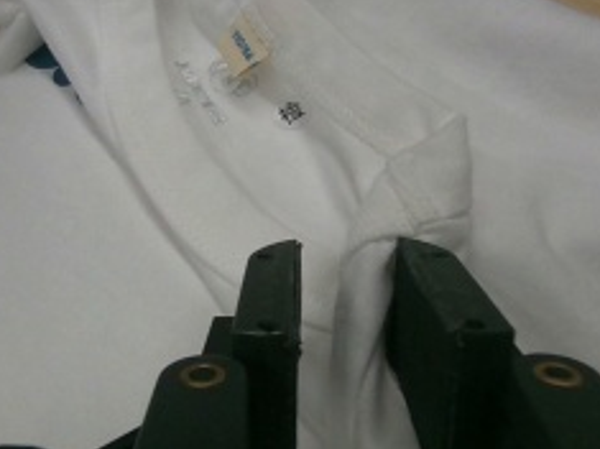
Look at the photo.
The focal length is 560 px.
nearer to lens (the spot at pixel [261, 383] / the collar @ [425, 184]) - the spot at pixel [261, 383]
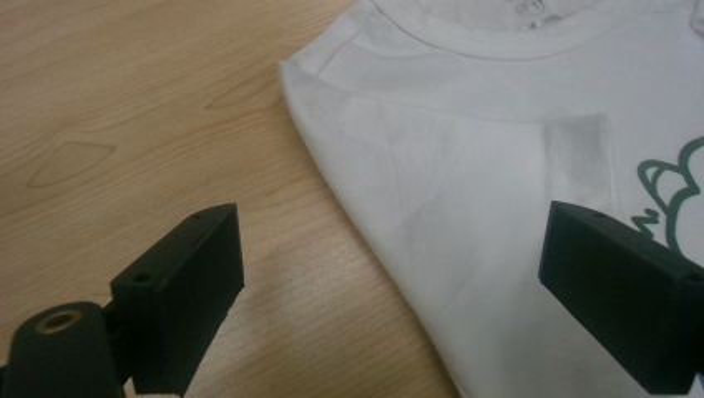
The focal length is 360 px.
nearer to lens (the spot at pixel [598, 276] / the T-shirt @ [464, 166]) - the spot at pixel [598, 276]
